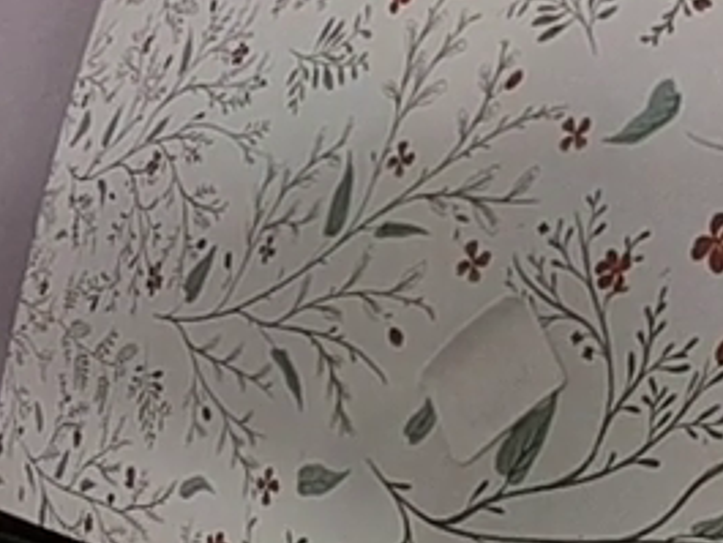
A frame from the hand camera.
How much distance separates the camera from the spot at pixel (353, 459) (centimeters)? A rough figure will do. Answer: 33 centimeters.
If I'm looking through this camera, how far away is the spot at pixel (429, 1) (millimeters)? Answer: 364 millimeters.
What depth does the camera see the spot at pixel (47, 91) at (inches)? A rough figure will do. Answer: 29 inches.
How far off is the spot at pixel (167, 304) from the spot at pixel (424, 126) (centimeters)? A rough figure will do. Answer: 19 centimeters.
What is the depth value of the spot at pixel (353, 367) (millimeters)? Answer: 345 millimeters.
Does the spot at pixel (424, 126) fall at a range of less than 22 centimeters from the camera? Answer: No.
